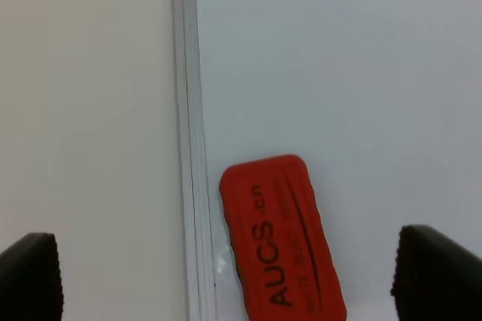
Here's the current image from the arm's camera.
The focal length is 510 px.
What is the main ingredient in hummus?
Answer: Chickpeas.
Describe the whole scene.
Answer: A red rounded block marked "AUCS.cn" rests on a smooth, pale surface. A light grey strip runs beside it, with a cream-coloured area on the other side. Dark gripper fingers show at the left and right edges.
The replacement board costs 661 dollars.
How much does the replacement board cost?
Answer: The replacement board costs 661 dollars.
Is the eraser near (278,240) on the left or right of the gripper as seen in the photo?
Answer: Right.
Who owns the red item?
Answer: Can't tell from the photo.
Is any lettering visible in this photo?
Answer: Yes, there are letters printed on the red object.
What's the remaining forward stroke to the eraser near (278,240)?
Answer: Approximately 15.3 centimeters.
